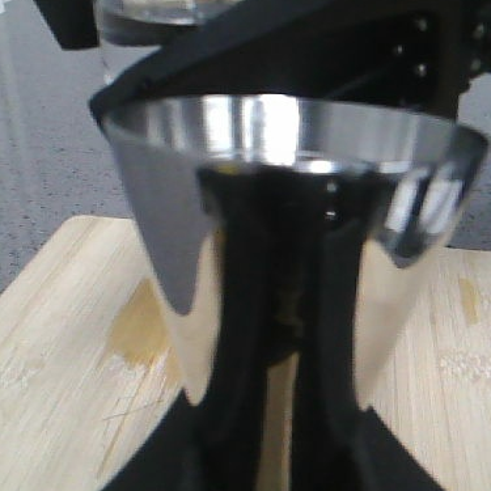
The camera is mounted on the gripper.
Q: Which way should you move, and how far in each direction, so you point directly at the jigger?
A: Right: 0.2 centimeters, up: 5.3 centimeters.
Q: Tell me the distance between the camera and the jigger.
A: 5.8 centimeters.
